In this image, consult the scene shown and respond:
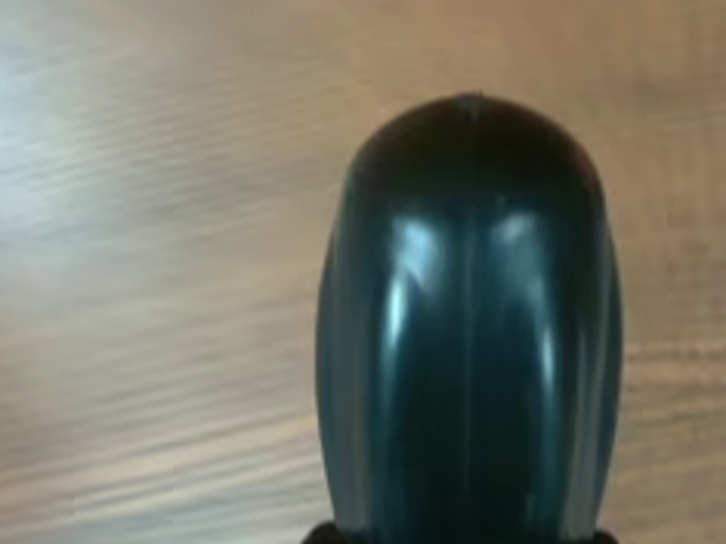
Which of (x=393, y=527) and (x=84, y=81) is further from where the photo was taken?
(x=84, y=81)

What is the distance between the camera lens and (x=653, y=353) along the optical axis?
0.159 m

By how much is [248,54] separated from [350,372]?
92 mm

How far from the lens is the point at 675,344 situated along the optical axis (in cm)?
15.8

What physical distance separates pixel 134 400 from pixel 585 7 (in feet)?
0.328

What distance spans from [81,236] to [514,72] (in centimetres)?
7.6

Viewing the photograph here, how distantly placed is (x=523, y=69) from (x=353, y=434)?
8.8 centimetres

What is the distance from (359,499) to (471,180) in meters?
0.026

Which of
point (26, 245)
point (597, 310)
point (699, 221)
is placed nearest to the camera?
point (597, 310)

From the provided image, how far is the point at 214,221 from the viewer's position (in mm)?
166

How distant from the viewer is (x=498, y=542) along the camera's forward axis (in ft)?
0.240

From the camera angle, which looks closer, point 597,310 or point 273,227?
point 597,310

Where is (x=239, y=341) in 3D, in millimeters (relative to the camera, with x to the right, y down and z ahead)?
(-20, 11, 171)

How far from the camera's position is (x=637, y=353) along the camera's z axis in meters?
0.160

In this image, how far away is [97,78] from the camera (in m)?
0.162

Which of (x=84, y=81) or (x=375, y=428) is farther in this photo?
(x=84, y=81)

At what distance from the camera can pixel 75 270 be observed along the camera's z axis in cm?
17.3

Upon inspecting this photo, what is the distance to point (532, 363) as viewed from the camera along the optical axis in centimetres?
6.8

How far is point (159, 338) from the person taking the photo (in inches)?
6.85

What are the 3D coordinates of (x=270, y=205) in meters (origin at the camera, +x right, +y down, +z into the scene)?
(-0.014, -0.011, 0.163)

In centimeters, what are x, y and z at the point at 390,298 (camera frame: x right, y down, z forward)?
(0.2, 0.2, 6.9)

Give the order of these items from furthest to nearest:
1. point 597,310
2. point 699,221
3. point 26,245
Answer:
point 26,245, point 699,221, point 597,310

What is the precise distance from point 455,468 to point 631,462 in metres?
0.103
